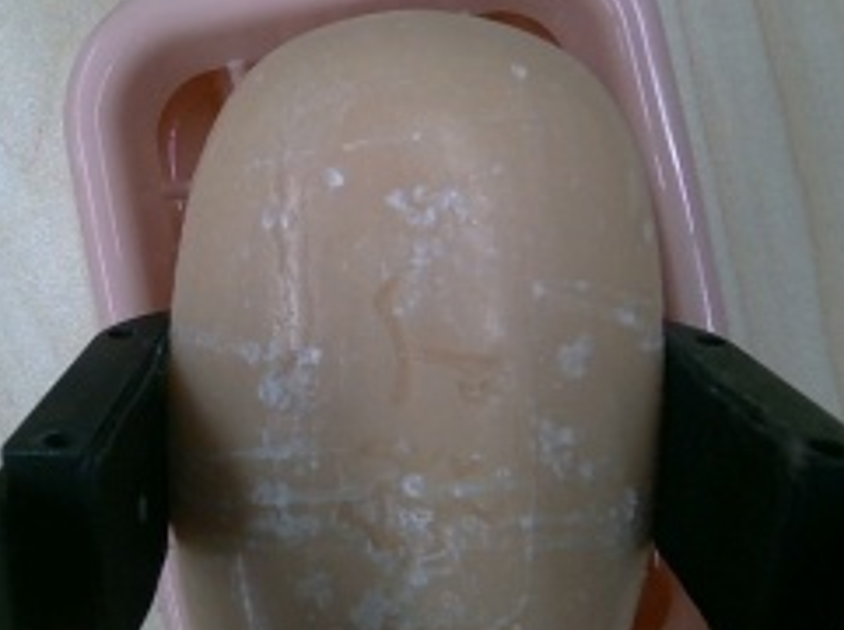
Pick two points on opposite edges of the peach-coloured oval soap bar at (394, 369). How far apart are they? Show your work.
Actual span ≈ 5.0 cm
Edges: (173, 369), (660, 369)
Span in pixels = 660 − 173 = 487 px
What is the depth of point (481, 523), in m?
0.07
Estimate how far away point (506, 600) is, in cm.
7.0
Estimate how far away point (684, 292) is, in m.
0.11
